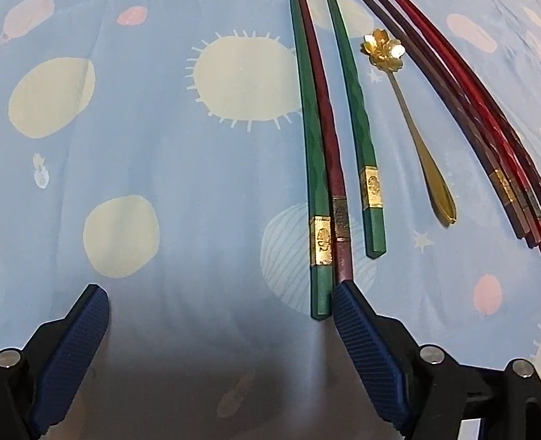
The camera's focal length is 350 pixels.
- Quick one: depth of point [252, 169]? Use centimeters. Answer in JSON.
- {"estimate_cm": 14.7}
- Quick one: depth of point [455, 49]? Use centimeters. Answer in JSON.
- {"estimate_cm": 20.3}
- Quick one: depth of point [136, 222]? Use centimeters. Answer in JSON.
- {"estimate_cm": 13.2}
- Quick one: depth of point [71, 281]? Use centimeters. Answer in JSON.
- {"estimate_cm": 12.0}
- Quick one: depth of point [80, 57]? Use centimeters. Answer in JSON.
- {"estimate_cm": 15.9}
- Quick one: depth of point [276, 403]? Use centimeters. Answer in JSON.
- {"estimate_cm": 11.5}
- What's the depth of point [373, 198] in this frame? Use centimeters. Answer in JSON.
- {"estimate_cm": 14.7}
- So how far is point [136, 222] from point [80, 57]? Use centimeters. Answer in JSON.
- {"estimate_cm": 10.8}
